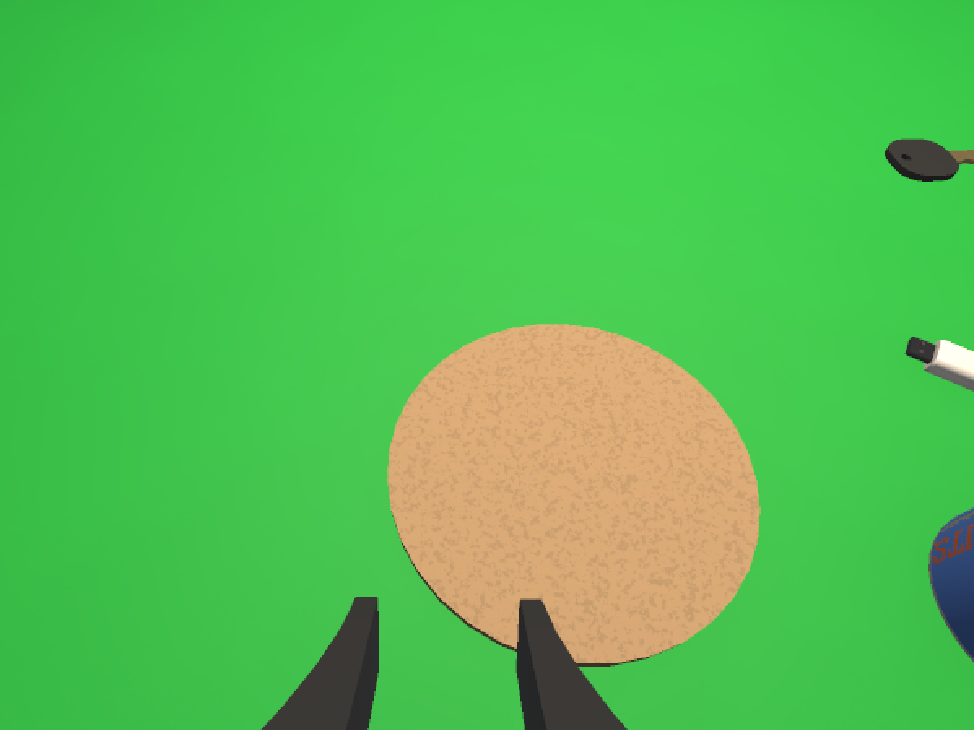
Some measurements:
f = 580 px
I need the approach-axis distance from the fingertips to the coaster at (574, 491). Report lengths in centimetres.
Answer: about 4.6 centimetres
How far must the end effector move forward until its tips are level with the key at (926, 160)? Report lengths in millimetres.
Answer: about 158 millimetres
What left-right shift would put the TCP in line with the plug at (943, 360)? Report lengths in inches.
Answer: right by 6.1 inches
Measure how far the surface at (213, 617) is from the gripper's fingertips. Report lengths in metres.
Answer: about 0.066 metres
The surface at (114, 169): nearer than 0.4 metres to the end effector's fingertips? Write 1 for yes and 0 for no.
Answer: 1
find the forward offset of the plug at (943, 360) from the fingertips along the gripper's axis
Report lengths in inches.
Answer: about 3.0 inches
